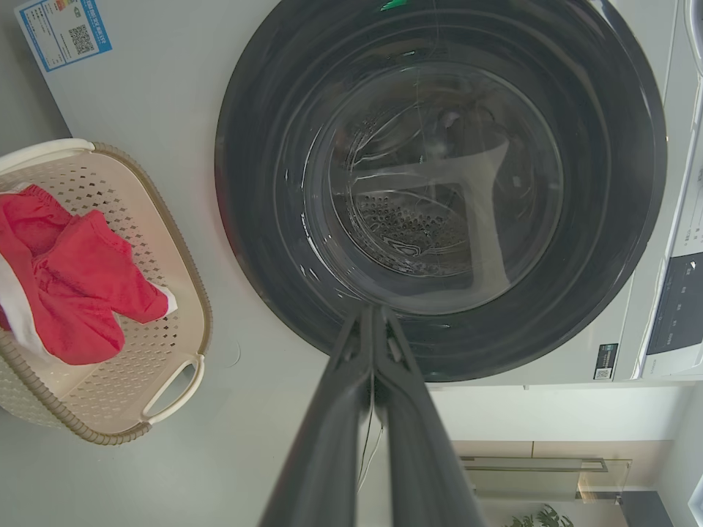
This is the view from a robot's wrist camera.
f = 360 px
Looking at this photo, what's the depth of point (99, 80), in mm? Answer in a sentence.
The distance between the lens and point (99, 80) is 404 millimetres.
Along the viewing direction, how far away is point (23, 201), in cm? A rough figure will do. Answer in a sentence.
Looking through the camera, point (23, 201) is about 37 centimetres away.
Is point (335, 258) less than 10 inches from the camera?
Nope.
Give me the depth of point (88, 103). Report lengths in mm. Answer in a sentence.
The distance from the camera to point (88, 103) is 416 millimetres.
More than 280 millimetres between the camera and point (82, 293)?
Yep.
